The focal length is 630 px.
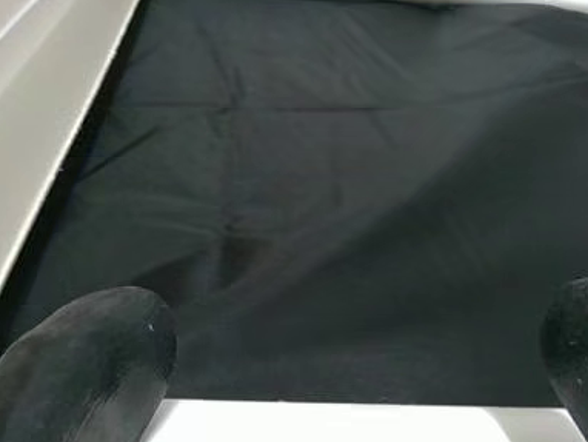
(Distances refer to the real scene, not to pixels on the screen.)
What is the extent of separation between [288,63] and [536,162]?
0.150 m

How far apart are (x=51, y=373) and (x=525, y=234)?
0.192 metres

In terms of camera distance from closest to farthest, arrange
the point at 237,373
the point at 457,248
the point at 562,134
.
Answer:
the point at 237,373
the point at 457,248
the point at 562,134

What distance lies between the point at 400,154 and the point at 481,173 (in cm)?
3.5

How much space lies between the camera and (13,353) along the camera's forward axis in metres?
0.069

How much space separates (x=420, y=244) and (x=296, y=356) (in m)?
0.069

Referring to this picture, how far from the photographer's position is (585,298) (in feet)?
0.299

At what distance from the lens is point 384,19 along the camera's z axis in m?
0.441

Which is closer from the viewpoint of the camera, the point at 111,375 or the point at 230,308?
the point at 111,375

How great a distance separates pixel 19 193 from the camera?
201 millimetres

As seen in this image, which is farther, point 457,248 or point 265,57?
point 265,57

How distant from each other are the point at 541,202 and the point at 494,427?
0.525 ft

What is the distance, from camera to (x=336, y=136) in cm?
28.3

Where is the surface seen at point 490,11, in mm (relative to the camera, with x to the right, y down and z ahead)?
(145, -154, 470)

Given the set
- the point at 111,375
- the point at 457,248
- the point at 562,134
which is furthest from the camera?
the point at 562,134

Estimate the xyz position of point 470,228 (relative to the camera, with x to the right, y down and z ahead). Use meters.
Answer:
(0.063, 0.003, 0.222)

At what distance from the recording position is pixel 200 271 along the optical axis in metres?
0.190

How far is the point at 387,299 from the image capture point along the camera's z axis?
182mm

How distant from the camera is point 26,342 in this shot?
71 mm

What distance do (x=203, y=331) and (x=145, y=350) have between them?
0.289 feet

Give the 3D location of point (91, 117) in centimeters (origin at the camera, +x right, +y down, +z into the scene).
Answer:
(-8.6, -4.3, 26.9)

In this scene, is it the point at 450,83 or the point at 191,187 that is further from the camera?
the point at 450,83

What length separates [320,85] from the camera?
336mm
